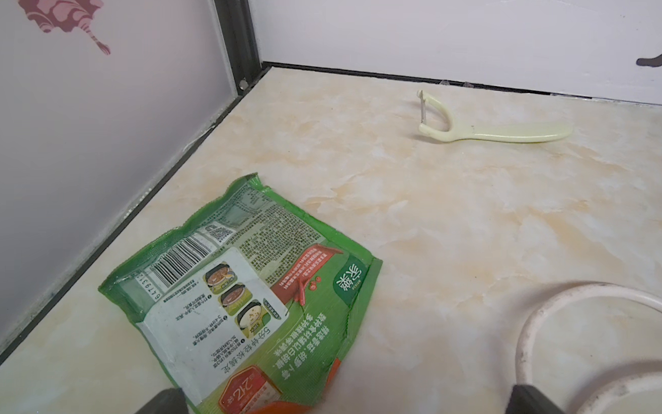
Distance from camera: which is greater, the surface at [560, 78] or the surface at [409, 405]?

surface at [560, 78]

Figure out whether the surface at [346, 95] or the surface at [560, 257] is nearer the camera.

surface at [560, 257]

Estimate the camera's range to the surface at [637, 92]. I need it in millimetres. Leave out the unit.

366

